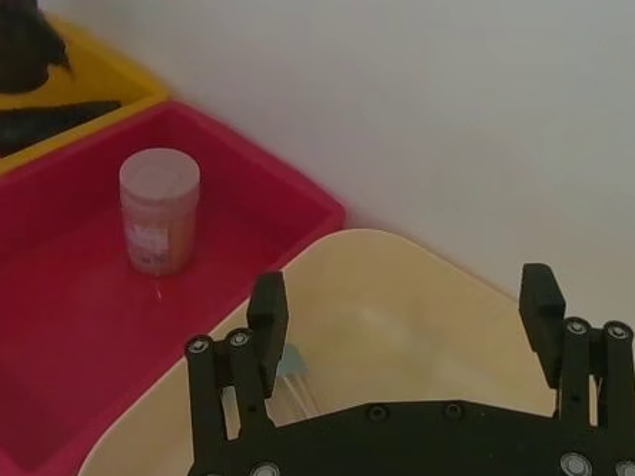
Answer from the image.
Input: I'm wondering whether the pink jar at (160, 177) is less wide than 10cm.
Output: Yes.
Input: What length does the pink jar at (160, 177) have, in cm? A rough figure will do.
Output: 9cm or so.
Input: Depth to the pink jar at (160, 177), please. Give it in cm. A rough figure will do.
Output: 36cm.
